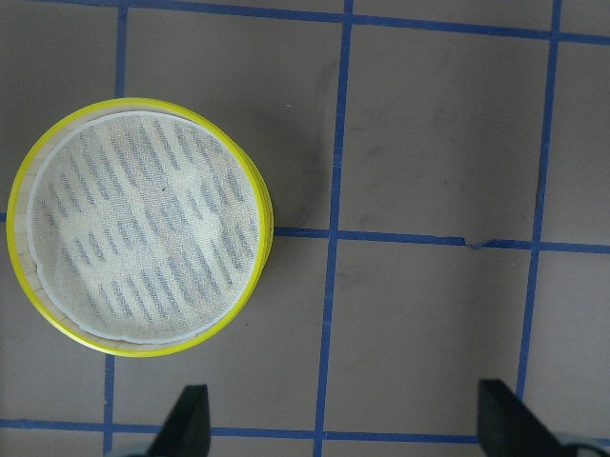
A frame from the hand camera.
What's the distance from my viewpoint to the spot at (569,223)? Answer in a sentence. I'd say 510 millimeters.
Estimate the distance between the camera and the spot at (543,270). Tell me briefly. 513 millimeters, roughly.
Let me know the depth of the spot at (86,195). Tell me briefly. 397 millimeters.
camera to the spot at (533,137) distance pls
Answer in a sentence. That's 500 millimeters.
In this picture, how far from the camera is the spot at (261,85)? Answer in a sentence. I'd estimate 482 millimeters.
